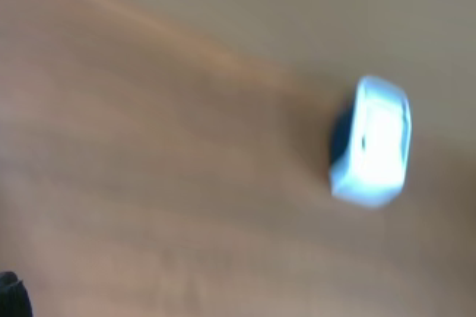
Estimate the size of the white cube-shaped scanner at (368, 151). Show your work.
True span: about 16.6 cm
Edge pixels: (363, 204), (376, 78)
Apparent span = sqrt((376 - 363)^2 + (204 - 78)^2) = 127 px
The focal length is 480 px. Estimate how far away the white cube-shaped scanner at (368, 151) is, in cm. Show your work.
Distance from the camera = focal length * true span / apparent span = 480 * 16.6 / 127 = 62.7 cm
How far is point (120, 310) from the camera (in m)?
0.412
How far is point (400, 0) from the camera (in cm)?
55.1
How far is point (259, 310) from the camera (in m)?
0.479
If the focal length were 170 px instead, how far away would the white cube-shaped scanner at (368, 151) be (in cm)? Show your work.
Distance from the camera = focal length * true span / apparent span = 170 * 16.6 / 127 = 22.2 cm
